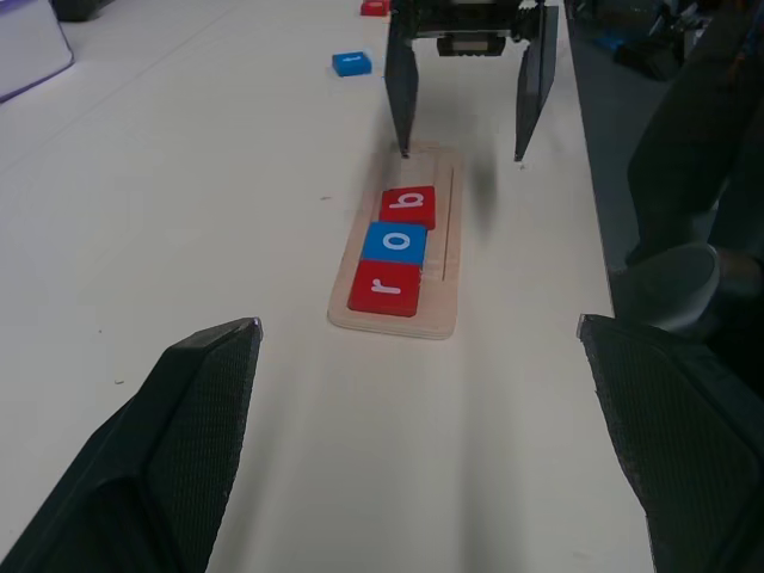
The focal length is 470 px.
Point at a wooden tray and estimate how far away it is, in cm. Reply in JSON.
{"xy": [436, 299], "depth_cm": 23.1}
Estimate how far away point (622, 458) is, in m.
0.09
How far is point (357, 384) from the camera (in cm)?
20.3
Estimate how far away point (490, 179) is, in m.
0.31
